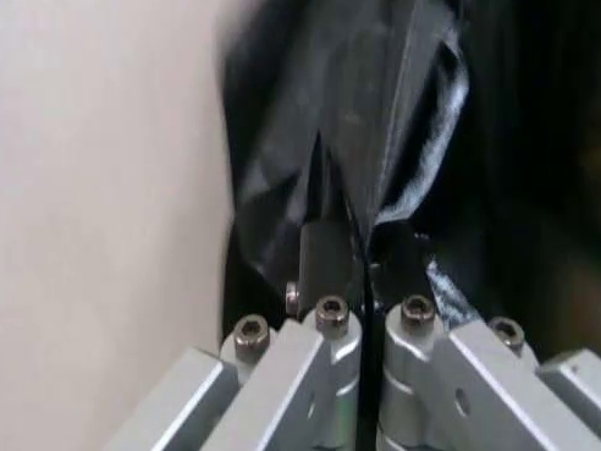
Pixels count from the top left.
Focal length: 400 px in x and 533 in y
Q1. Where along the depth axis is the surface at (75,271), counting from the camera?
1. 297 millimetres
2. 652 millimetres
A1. 1. 297 millimetres

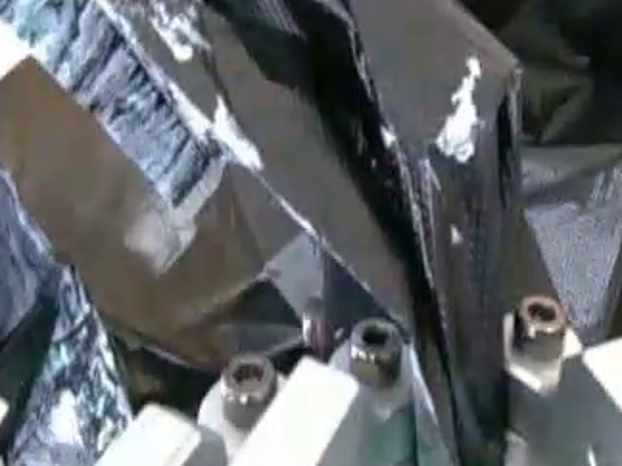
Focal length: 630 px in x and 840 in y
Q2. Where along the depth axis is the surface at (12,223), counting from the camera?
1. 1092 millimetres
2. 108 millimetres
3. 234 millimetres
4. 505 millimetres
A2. 3. 234 millimetres

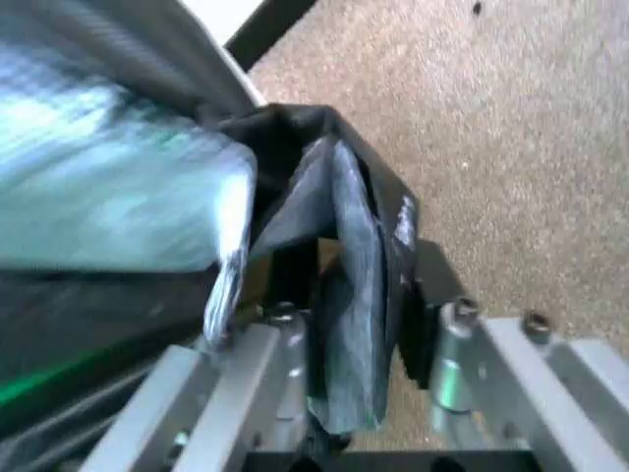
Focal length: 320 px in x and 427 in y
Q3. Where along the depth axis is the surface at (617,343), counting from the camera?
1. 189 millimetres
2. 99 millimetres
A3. 1. 189 millimetres

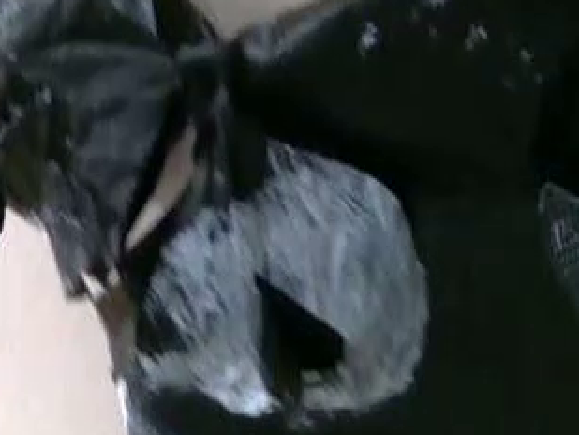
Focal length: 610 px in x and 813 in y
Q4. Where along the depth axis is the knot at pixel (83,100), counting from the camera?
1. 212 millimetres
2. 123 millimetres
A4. 2. 123 millimetres

